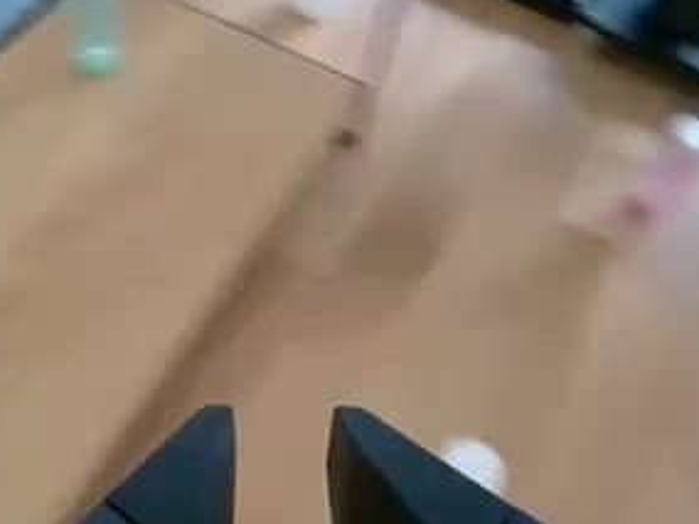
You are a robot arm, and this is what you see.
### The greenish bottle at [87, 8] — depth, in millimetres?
Approx. 425mm

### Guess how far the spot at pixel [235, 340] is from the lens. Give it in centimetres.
Approx. 42.7cm

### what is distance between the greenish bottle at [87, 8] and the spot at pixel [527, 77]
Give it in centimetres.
Approx. 32.4cm

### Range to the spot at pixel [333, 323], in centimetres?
Approx. 44.8cm

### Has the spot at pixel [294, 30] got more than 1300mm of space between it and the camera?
No

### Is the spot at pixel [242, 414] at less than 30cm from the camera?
No

